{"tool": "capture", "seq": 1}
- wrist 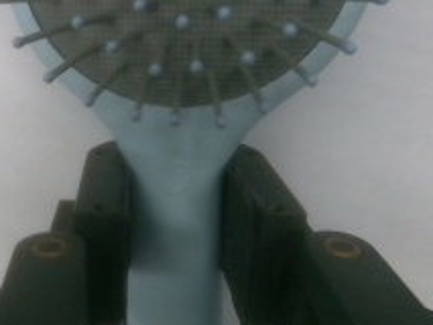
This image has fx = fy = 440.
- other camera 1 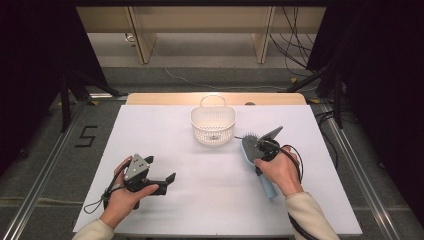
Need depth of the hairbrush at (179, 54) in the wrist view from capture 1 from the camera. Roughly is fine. around 76 millimeters
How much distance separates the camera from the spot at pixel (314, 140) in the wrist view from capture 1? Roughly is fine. around 130 millimeters
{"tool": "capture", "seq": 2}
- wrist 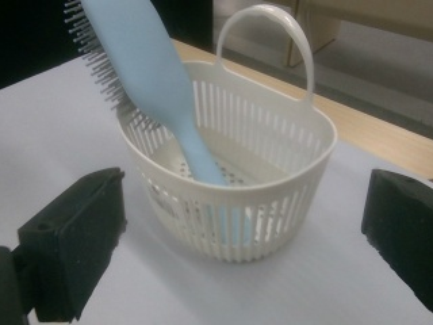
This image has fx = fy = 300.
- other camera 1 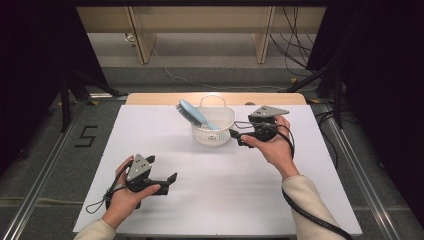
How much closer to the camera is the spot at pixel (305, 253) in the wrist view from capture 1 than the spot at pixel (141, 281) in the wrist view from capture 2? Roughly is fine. 159 millimeters
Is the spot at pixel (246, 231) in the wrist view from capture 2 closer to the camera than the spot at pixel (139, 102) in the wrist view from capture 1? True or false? false
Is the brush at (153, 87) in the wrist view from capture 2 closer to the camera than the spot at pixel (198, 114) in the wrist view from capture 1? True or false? false
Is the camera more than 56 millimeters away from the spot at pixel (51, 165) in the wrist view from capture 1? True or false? true
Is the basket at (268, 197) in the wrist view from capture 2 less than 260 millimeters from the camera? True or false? true
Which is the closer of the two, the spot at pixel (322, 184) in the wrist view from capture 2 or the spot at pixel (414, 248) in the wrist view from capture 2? the spot at pixel (414, 248) in the wrist view from capture 2
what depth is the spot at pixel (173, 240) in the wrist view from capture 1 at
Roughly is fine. around 86 millimeters
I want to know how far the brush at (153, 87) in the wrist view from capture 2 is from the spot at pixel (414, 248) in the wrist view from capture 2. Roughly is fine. around 174 millimeters
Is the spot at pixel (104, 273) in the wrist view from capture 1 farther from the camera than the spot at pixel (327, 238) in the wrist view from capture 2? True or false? false
